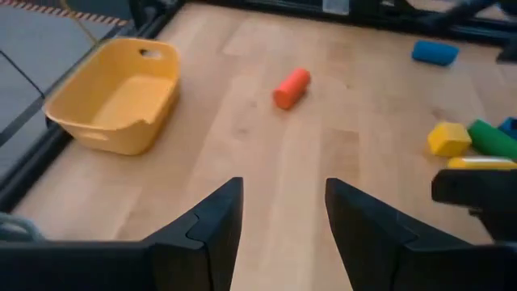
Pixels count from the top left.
If a bug swapped left and right in a detector, which object would it wrongly call the right one, the orange cylinder seen at column 291, row 87 or the green block seen at column 492, row 139? -> The orange cylinder.
If the image were mirrored left-to-right, which side would the orange cylinder seen at column 291, row 87 be on relative to the green block seen at column 492, row 139, right or left? -> Right.
A hand reaching in from which edge of the photo is more likely to knock the yellow bowl seen at column 117, row 96, right or left? -> Left.
